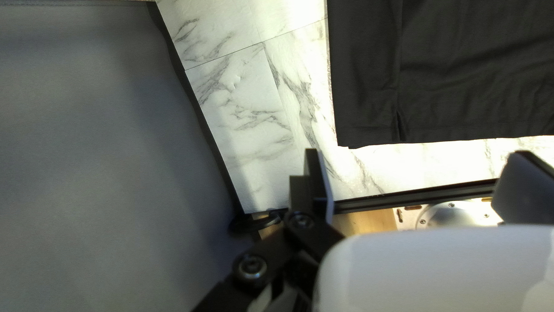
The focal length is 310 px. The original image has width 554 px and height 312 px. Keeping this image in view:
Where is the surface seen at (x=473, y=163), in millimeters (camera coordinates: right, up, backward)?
(306, 3, -496)

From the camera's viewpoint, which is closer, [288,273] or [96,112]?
[288,273]

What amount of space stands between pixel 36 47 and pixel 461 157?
1.970 feet

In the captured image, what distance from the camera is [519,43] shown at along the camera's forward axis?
0.41 metres

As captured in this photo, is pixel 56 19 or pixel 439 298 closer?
pixel 439 298

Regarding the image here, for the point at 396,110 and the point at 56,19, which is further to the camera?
the point at 396,110

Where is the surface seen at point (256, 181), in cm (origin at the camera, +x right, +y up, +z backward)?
(-4.5, -3.3, -62.7)

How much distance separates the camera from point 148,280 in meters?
0.46

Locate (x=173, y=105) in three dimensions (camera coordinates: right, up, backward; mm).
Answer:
(-189, 106, -567)

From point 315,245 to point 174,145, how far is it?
0.50 metres

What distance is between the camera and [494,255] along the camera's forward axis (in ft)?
0.25

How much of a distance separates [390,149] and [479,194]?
0.16 metres

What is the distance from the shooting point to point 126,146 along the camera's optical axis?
0.47 metres

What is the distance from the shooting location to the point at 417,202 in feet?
1.79

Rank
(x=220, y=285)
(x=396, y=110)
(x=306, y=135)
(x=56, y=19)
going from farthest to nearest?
1. (x=306, y=135)
2. (x=396, y=110)
3. (x=56, y=19)
4. (x=220, y=285)

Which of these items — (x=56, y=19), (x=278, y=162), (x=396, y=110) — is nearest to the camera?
(x=56, y=19)

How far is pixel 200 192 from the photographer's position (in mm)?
595

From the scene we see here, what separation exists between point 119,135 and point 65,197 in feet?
0.39

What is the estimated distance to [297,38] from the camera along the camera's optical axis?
0.49 m

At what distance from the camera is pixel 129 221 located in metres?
0.45

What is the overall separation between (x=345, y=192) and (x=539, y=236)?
50.6cm

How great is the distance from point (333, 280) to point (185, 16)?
55.2 centimetres

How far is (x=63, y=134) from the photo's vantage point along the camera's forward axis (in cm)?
38.5
